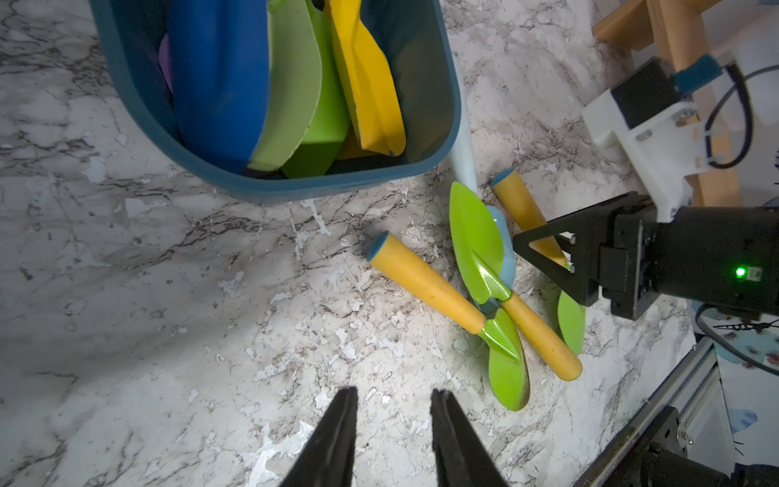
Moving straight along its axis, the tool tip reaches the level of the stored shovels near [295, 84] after 9.7 cm.
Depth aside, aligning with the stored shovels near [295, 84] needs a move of 5.0 cm left and 9.5 cm up.
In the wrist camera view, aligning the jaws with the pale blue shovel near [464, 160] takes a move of 6.3 cm right and 4.4 cm up.
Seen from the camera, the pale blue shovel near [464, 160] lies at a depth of 23.9 cm.
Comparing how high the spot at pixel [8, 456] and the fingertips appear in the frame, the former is lower.
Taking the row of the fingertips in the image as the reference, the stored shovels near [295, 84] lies above it.
